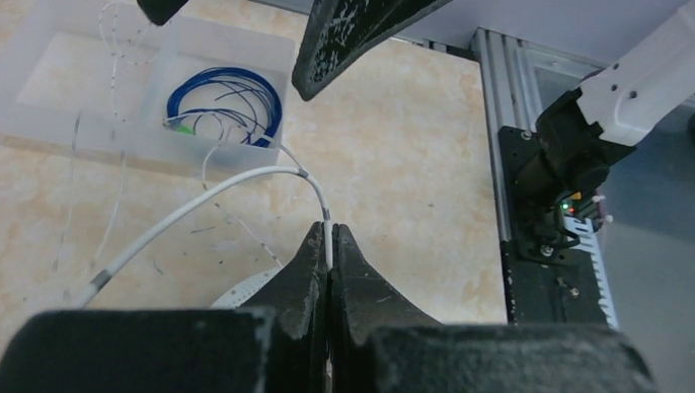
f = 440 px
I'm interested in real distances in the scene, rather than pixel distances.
pixel column 0, row 87–pixel column 391, row 224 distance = 43 cm
direct distance pixel column 54, row 21–pixel column 637, row 124 = 65 cm
camera-to-pixel column 0, row 87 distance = 42 cm
closest to lens, pixel column 26, row 128 or pixel column 389, row 73 = Pixel column 26, row 128
